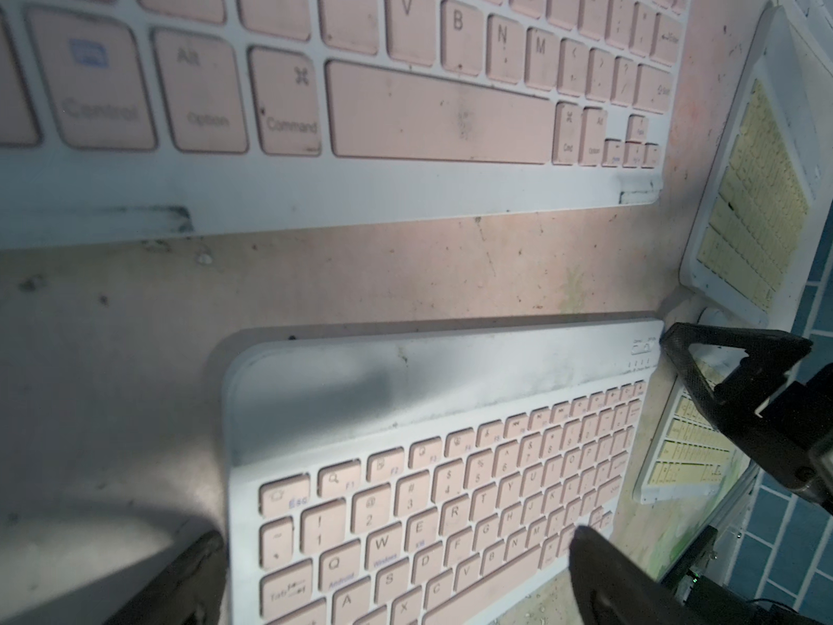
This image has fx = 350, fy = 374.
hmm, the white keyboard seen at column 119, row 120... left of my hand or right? It's left for the white keyboard seen at column 119, row 120.
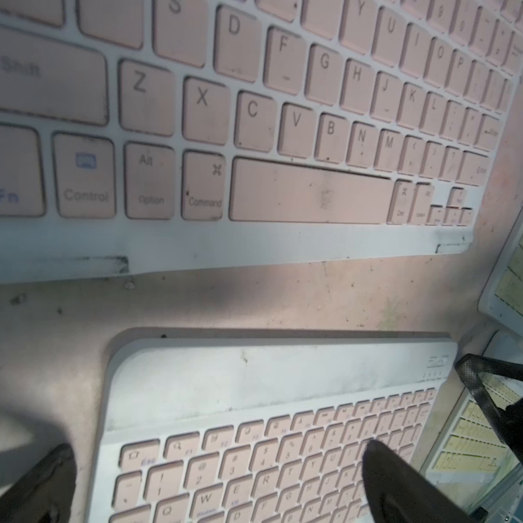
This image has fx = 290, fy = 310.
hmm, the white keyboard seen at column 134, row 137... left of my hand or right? It's left for the white keyboard seen at column 134, row 137.
